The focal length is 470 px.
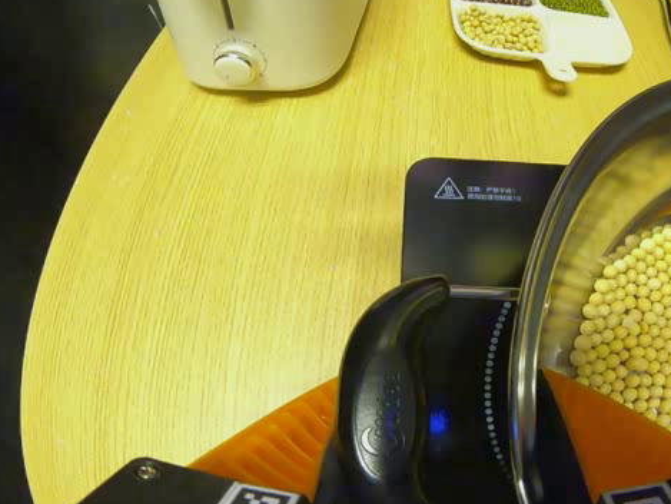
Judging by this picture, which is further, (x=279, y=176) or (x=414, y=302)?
(x=279, y=176)

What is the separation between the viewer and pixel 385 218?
10.13 inches

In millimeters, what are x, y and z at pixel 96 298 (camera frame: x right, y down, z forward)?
(-147, 37, 252)

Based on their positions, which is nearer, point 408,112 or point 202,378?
point 202,378

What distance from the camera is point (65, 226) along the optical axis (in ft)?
0.902

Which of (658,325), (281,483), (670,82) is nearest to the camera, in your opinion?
(281,483)

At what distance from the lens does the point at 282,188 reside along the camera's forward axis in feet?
0.894

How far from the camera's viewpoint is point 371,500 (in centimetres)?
9.1

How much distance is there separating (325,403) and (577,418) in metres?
0.068

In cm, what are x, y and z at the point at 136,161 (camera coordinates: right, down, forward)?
(-14.1, -6.4, 29.2)

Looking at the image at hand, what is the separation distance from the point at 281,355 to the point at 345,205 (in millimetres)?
103

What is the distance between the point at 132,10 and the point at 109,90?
11.9cm

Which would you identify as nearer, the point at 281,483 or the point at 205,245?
the point at 281,483

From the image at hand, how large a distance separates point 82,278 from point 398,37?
0.303 metres

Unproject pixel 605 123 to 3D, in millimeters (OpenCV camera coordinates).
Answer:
(80, -43, 115)

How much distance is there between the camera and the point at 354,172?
27.2 centimetres

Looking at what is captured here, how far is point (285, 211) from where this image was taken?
0.266 metres

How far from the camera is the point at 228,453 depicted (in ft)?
0.332

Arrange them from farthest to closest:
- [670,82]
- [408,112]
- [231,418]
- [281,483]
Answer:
[408,112] > [231,418] > [670,82] > [281,483]

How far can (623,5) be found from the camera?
324 mm

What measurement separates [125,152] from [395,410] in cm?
28.3

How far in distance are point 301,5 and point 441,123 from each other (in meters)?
0.127

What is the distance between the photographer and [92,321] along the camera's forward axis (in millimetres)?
246
